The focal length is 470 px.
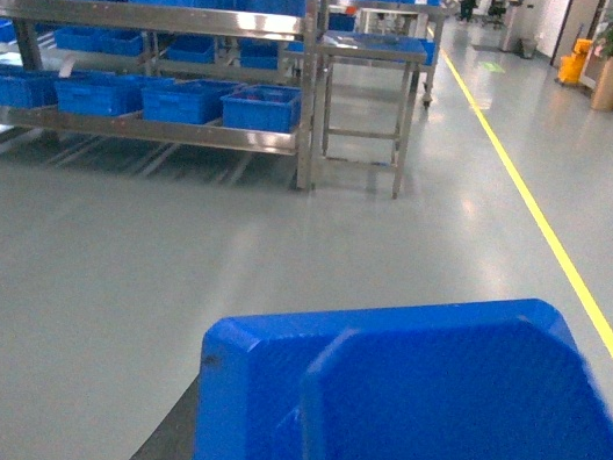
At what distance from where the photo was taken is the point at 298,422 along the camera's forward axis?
0.195 ft

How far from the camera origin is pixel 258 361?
0.217ft

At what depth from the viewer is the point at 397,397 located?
0.056m

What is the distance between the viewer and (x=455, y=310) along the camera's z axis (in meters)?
0.063

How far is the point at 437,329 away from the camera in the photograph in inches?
2.29

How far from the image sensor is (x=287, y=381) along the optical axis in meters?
0.067

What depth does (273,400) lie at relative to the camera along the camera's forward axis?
66 millimetres

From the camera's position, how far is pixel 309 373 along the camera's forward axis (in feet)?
0.174

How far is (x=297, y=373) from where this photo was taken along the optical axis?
2.67 inches
